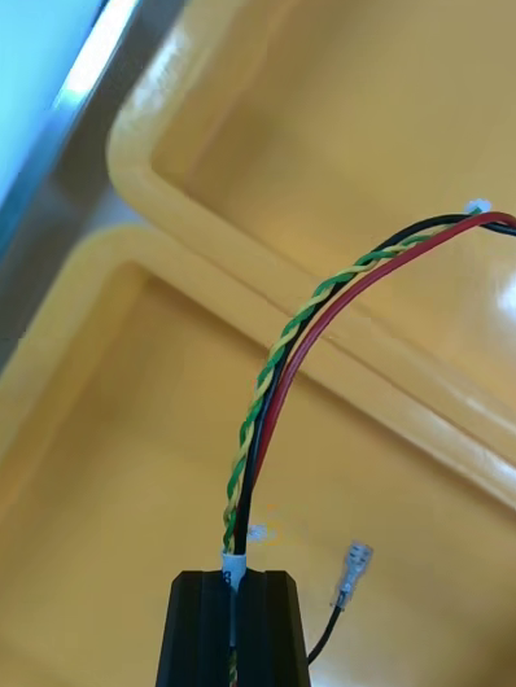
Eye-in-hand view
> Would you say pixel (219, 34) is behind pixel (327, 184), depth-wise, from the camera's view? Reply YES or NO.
NO
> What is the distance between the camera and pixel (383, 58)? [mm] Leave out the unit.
239
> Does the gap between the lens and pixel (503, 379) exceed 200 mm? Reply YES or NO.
YES
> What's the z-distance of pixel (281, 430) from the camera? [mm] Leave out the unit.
266
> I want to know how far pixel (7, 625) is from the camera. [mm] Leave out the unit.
278
